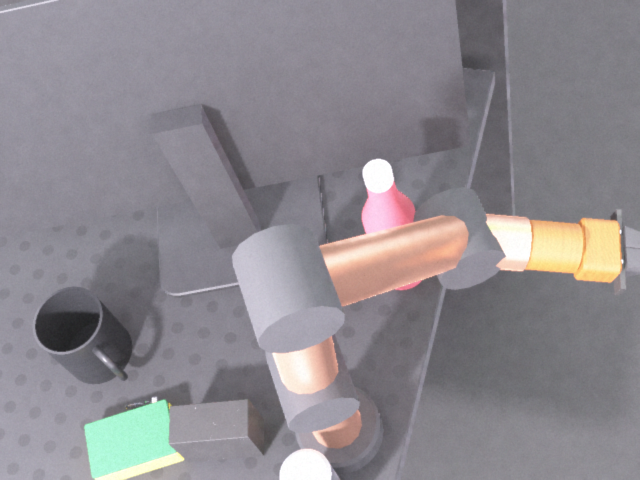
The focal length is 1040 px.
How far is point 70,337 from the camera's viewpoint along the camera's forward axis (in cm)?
131.5

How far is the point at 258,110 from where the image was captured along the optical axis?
113.0 centimetres

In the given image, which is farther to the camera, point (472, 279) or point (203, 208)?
point (203, 208)

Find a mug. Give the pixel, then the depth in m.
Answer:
(74,327), 1.313 m

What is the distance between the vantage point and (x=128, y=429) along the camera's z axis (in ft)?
3.991

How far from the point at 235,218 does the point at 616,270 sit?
0.455 m

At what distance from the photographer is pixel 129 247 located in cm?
137.4

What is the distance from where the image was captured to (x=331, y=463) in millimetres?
1155

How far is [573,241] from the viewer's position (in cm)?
108.9

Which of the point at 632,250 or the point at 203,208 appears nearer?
the point at 632,250

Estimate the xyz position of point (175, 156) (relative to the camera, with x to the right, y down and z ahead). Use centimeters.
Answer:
(-15.8, -9.1, 114.2)

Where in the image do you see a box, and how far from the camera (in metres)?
(216,430), 1.153 metres

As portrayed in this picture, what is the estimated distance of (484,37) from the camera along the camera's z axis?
1.377 meters

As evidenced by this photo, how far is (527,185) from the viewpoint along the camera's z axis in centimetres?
199.1

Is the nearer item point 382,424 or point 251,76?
point 251,76

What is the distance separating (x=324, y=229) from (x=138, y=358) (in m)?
0.283

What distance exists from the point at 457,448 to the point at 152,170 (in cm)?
84.0

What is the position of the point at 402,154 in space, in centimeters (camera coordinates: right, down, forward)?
(9.8, -10.1, 123.8)

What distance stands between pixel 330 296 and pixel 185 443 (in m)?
0.398
